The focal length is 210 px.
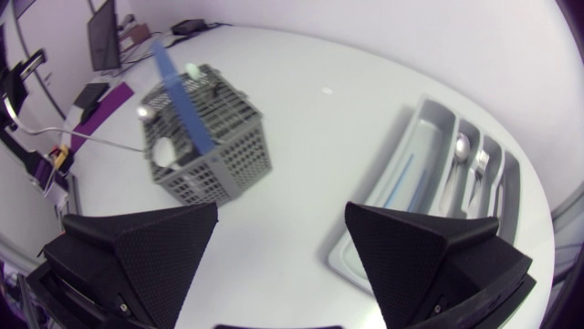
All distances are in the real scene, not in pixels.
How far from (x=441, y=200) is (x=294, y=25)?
2.397ft

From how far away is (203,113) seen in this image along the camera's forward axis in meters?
0.256

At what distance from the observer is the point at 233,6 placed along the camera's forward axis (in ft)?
2.545

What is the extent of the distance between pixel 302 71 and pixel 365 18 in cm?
27.6

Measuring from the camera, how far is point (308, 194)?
11.87 inches

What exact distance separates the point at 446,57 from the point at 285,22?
0.586m

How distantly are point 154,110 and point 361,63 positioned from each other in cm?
51.7

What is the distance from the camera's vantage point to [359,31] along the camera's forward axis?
537 mm

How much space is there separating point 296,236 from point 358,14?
2.027 ft

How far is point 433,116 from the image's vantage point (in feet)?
1.102

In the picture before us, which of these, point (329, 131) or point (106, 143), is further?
point (106, 143)

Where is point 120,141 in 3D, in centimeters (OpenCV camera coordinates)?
(-44.2, -3.5, 43.6)

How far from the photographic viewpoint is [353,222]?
0.092 meters

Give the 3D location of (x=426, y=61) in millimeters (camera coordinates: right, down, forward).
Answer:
(414, -267, 453)

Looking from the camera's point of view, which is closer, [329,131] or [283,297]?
[283,297]

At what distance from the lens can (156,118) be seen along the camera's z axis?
0.839 ft

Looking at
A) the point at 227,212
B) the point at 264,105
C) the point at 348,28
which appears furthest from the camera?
the point at 348,28

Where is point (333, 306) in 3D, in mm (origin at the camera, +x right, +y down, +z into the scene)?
(62, 189, 201)

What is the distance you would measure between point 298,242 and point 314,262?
0.035m

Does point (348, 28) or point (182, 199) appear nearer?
point (182, 199)

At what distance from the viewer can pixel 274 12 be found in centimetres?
67.8

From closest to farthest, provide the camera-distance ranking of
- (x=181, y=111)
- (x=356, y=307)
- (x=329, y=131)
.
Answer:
(x=181, y=111) < (x=356, y=307) < (x=329, y=131)

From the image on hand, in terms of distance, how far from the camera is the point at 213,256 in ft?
0.838
